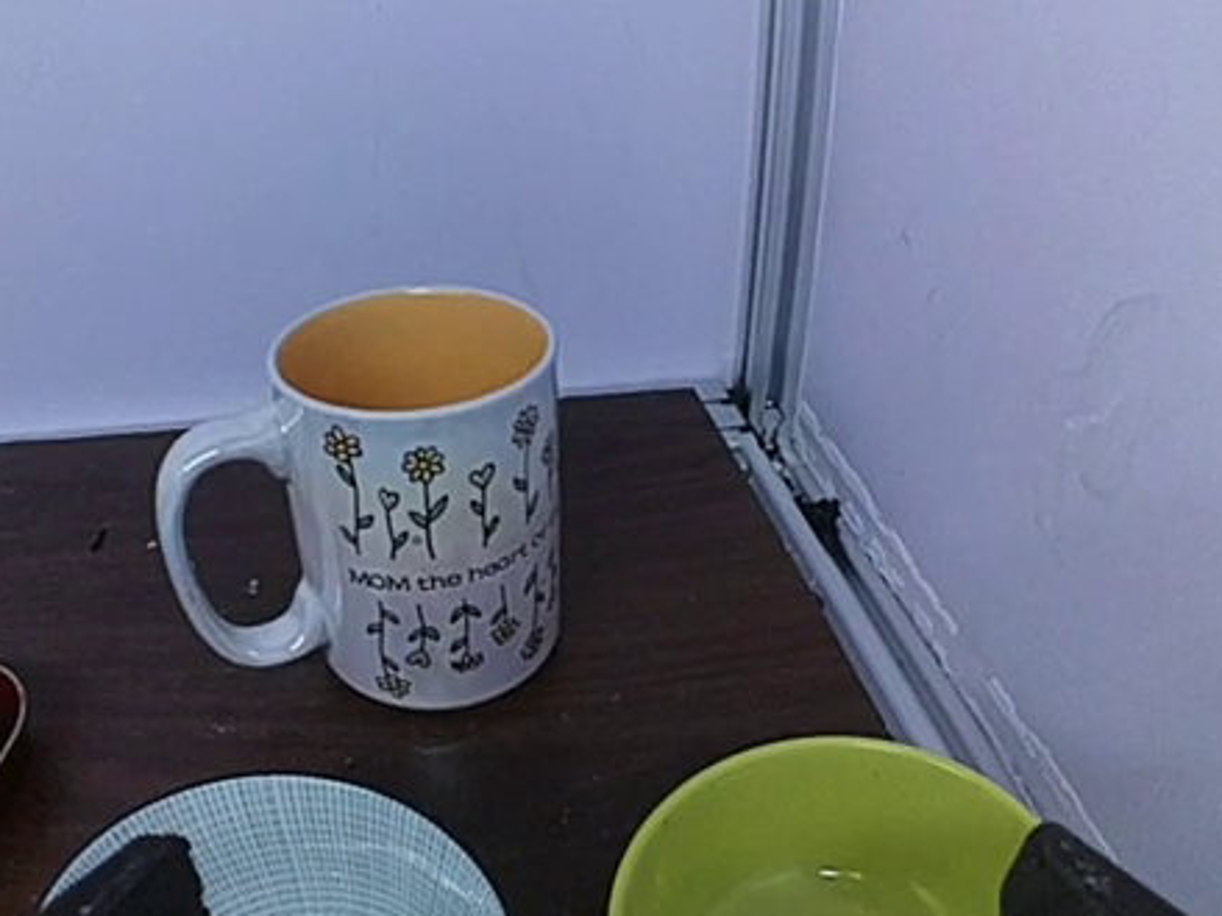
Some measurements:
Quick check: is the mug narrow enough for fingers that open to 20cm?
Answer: Yep.
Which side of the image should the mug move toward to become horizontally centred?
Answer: Right.
